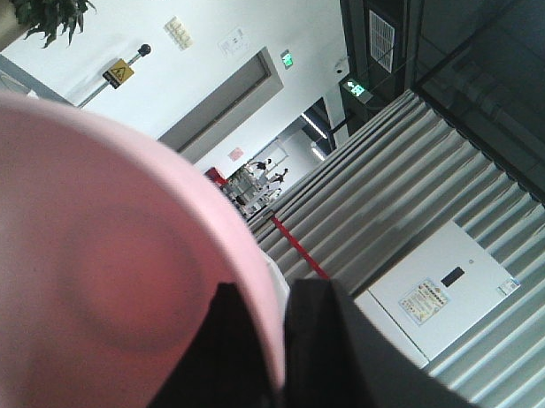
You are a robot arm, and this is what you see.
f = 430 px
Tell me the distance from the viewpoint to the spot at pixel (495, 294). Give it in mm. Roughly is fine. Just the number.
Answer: 2618
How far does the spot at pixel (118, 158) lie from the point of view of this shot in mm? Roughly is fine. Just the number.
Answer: 129
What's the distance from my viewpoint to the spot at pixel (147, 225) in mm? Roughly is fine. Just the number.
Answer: 154
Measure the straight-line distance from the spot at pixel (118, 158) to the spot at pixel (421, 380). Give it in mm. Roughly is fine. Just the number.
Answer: 99
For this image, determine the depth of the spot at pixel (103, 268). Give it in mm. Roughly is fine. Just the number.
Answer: 159
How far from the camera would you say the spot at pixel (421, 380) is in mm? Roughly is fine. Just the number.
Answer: 74
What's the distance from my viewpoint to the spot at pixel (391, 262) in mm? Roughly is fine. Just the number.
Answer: 3397
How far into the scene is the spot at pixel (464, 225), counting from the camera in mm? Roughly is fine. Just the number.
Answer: 3123
